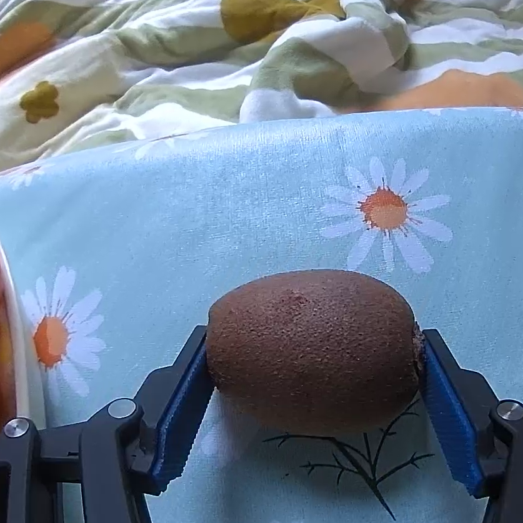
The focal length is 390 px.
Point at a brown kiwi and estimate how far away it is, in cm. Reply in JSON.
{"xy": [308, 351], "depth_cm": 9.3}
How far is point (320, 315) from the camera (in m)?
0.10
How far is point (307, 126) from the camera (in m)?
0.18
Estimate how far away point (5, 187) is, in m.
0.17
